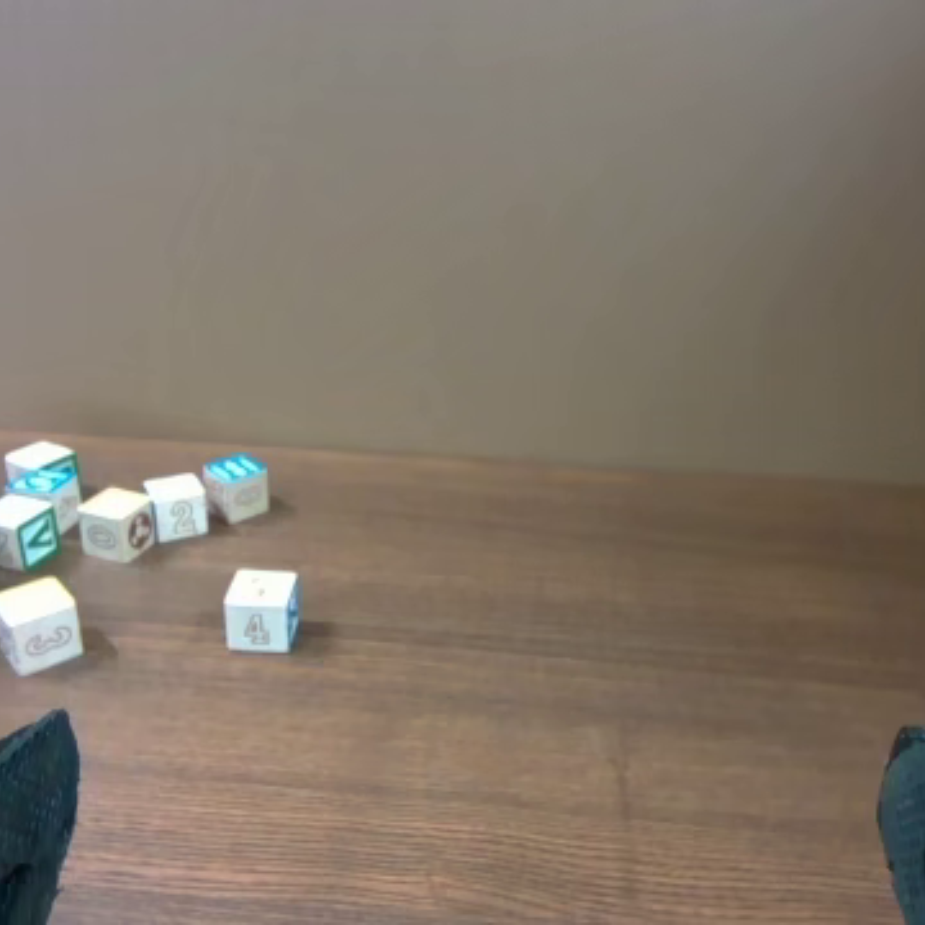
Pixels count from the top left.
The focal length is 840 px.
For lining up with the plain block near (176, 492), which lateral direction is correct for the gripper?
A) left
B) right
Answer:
A
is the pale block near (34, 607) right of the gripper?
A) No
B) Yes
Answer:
A
